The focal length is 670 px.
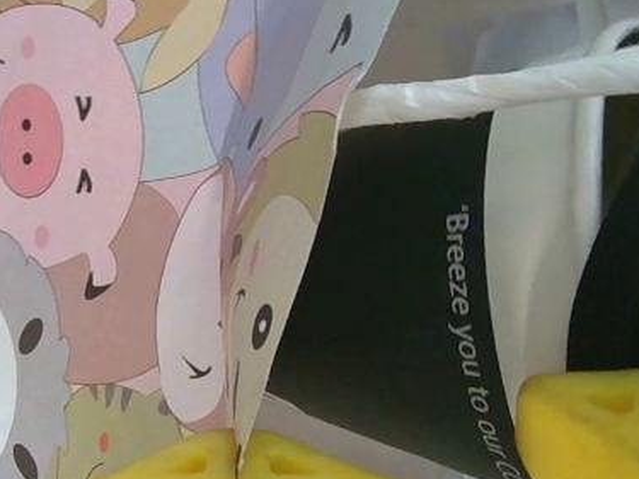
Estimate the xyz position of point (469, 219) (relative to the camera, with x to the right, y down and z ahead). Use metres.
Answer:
(0.023, -0.003, 0.110)

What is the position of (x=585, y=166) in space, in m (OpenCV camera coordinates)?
(0.037, -0.010, 0.099)

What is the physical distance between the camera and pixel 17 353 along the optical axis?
152mm

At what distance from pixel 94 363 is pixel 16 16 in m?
0.09

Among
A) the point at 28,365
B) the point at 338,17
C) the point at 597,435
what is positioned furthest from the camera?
the point at 28,365

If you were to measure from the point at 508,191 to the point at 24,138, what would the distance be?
0.369ft

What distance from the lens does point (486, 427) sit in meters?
0.11

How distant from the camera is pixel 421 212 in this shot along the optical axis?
117 mm

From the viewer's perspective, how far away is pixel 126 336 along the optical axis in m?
0.14

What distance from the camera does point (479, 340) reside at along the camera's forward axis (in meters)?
0.11

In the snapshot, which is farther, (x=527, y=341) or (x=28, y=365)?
(x=28, y=365)

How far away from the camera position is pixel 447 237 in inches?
4.42

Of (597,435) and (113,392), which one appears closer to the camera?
(597,435)

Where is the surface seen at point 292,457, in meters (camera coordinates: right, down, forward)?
(-0.003, 0.026, 0.081)

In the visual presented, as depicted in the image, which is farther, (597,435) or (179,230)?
(179,230)

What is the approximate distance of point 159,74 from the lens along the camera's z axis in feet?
0.45

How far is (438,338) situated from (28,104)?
0.11 meters

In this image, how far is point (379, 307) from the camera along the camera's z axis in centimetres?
12.3

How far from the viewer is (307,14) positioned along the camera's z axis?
116 millimetres

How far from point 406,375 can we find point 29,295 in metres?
0.09

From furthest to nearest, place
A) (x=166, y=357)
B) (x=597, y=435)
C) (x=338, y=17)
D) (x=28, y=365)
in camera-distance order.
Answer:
(x=28, y=365) → (x=166, y=357) → (x=338, y=17) → (x=597, y=435)

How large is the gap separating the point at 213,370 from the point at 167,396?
1.3 cm

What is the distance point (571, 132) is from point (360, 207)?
4.0 centimetres
